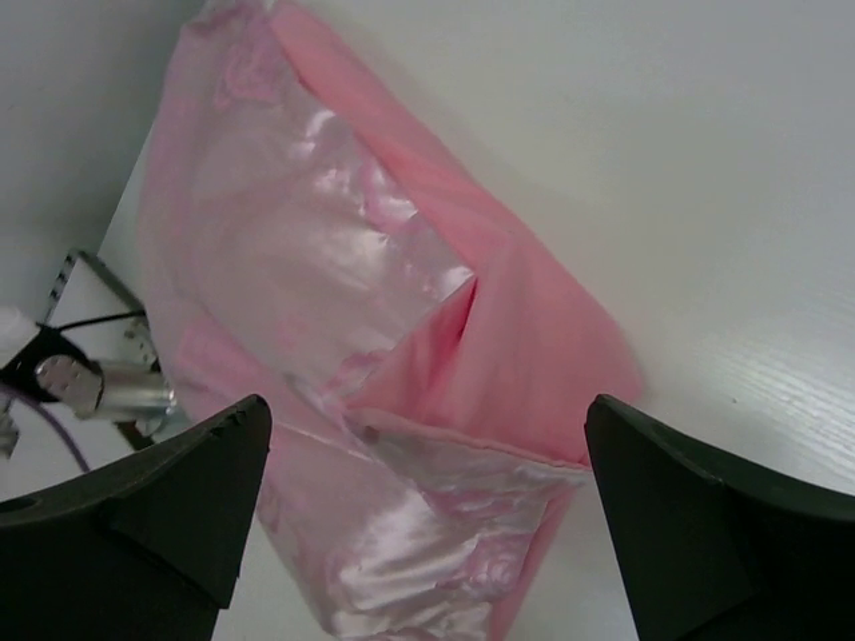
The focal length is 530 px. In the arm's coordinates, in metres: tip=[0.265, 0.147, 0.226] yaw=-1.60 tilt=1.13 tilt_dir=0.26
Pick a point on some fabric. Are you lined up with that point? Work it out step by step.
Fabric: at (334, 274)
Spot straight below the gripper: (615, 422)
Error right in the picture ≈ -0.137 m
Error up in the picture ≈ 0.091 m
Picture right, in the arm's axes = (cos(yaw), sin(yaw)) = (cos(-1.60), sin(-1.60)) = (-0.029, -1.000)
Picture up, in the arm's axes = (-sin(yaw), cos(yaw)) = (1.000, -0.029)
Move = error right × picture right + error up × picture up = -0.137 × (-0.029, -1.000) + 0.091 × (1.000, -0.029) = (0.095, 0.134) m
New position = tip + move = (0.265, 0.147) + (0.095, 0.134) = (0.360, 0.281) m
Distance to move = √(0.095² + 0.134²) = 0.164 m
Lined up (within 0.02 m)? 0.164 ≥ 0.02, so no
